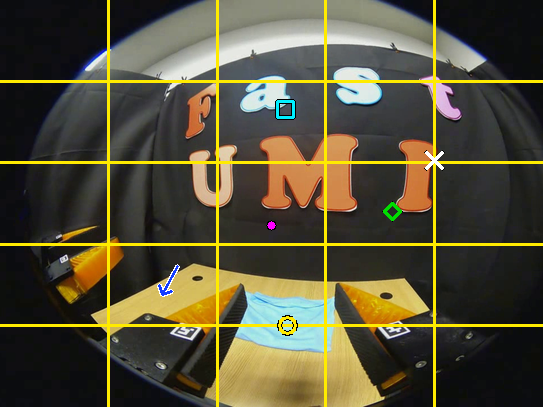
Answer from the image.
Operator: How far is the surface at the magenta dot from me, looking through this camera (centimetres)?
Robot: 71cm
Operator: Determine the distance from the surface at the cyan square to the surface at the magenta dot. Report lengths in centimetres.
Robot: 52cm
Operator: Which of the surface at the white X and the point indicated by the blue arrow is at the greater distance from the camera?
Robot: The point indicated by the blue arrow
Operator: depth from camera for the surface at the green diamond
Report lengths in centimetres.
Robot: 56cm
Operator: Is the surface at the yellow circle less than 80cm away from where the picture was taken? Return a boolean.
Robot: True
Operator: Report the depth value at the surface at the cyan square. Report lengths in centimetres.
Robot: 61cm
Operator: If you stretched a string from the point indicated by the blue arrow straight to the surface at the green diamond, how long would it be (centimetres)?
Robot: 97cm
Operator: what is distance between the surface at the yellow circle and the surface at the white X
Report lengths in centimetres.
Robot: 84cm
